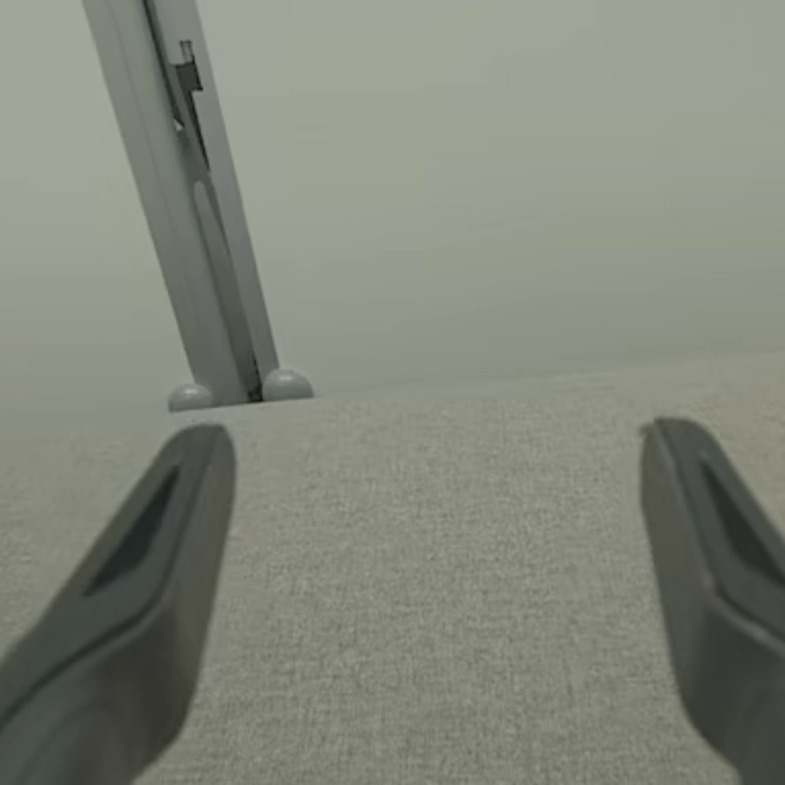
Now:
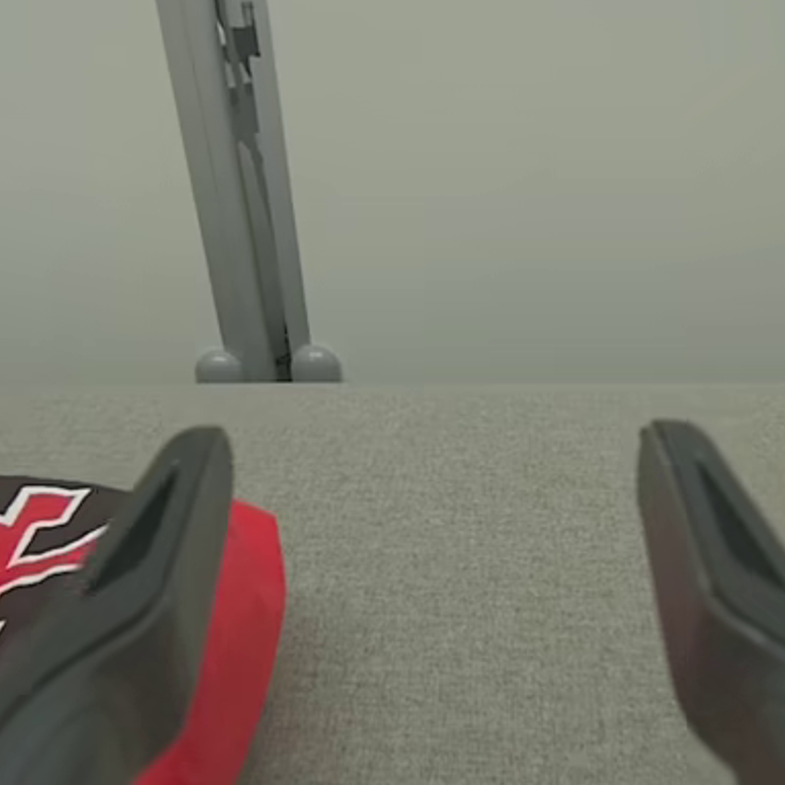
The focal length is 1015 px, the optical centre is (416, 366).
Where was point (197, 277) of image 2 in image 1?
[161, 313]
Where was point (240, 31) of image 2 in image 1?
[181, 68]
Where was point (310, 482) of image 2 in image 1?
[278, 493]
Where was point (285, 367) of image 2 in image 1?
[256, 392]
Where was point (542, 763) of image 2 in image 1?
[515, 732]
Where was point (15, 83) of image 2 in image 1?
out of view
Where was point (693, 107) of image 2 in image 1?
[628, 102]
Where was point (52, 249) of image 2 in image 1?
[14, 298]
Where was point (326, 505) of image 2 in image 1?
[295, 513]
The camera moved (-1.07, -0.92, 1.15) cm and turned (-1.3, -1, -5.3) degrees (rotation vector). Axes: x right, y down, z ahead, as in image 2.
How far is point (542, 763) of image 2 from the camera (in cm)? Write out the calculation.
Same point in image 1: (515, 732)
Lens distortion: small
With the camera's turn undone = (515, 732) rotated by (1.3, 1, 5.3) degrees = (499, 715)
Parallax in y = 715 − 763 = -48 px
Pixels from centre = 715 − 366 = 349 px
Depth = (focal length × move down − pixels from centre × move ahead) ÷ parallax = (1015 × (-0.92) − 349 × 1.15) ÷ (-48) = (-933.8 − 401.35) ÷ (-48) = -1335.15 ÷ (-48) = 27.8 cm
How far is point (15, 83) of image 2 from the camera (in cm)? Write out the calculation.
Same point in image 1: out of view, so can't triangulate
Depth ≈ 71.7 cm
